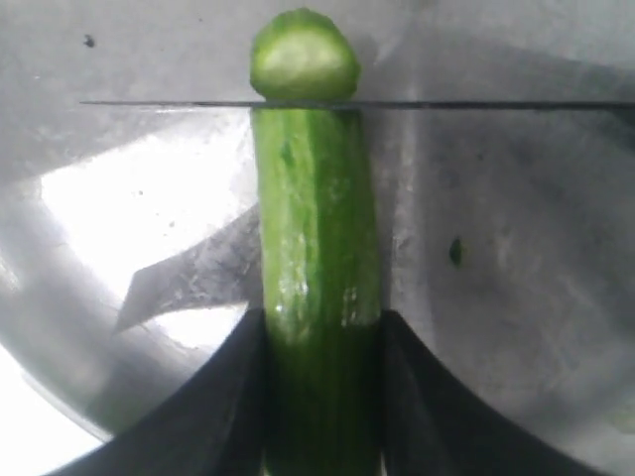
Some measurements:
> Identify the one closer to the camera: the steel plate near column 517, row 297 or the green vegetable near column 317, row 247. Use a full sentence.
Comparing the steel plate near column 517, row 297 and the green vegetable near column 317, row 247, the smaller distance from the camera belongs to the green vegetable.
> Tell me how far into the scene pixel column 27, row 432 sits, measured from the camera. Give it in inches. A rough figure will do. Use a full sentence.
In camera coordinates, pixel column 27, row 432 has a depth of 6 inches.
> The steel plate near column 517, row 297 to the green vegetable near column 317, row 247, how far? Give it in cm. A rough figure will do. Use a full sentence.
The Euclidean distance from the steel plate near column 517, row 297 to the green vegetable near column 317, row 247 measures 7 centimetres.
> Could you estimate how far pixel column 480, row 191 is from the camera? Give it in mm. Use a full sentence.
Along the camera's viewing axis, pixel column 480, row 191 is 128 millimetres out.
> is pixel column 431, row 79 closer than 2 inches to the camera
Nope
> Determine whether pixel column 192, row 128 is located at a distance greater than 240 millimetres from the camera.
Nope
